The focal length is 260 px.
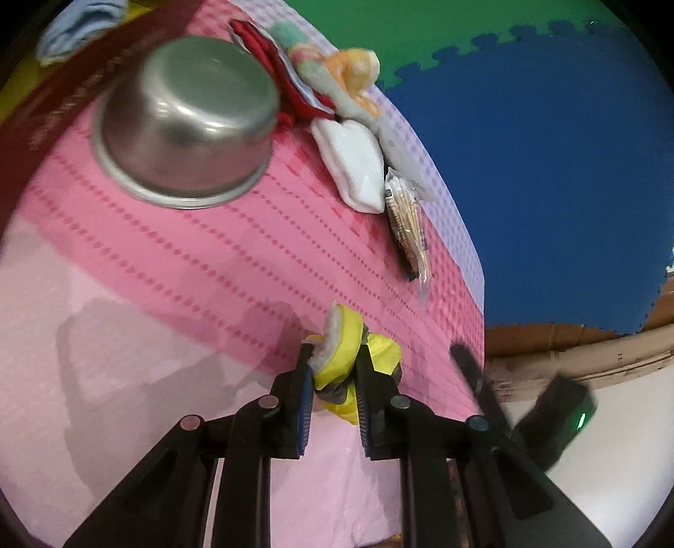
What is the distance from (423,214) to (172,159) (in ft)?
1.226

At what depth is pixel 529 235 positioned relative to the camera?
1.684 feet

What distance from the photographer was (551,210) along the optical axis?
0.432m

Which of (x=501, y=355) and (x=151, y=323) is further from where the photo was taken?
(x=501, y=355)

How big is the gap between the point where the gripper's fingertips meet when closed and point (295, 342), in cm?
4.9

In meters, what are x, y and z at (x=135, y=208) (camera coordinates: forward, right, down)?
(0.102, -0.106, -0.042)

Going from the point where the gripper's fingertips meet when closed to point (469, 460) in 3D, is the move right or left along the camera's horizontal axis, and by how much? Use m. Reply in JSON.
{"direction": "right", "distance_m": 0.038}

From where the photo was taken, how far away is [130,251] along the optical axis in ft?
0.327

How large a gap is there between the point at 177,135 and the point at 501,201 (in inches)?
23.63

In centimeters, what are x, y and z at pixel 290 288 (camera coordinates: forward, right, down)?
(17.6, -3.2, 0.1)

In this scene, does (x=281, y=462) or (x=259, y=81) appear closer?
(x=259, y=81)

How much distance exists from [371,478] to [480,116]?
1.834 ft

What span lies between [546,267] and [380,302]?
64.5 cm

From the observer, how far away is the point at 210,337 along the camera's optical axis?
0.128 m

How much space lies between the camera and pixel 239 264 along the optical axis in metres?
0.149

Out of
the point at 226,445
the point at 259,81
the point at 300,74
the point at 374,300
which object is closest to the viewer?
the point at 226,445

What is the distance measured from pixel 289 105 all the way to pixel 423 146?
0.365 m

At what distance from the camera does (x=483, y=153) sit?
0.401 metres

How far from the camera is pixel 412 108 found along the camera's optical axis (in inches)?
14.41

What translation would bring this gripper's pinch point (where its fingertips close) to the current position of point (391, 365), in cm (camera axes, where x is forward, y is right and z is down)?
(0.3, 3.0, 0.7)

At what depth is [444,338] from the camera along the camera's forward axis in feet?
1.258

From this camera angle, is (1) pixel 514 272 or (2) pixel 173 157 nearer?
(2) pixel 173 157

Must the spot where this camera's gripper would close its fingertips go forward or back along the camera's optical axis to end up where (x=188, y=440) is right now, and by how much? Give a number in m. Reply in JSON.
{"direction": "back", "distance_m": 0.074}

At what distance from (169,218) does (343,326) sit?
4.28 inches

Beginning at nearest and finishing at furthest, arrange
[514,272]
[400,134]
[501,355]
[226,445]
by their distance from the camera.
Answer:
[226,445]
[400,134]
[514,272]
[501,355]

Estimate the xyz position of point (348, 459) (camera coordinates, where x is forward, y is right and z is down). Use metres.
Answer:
(0.188, 0.010, 0.147)

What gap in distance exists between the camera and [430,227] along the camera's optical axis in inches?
15.97
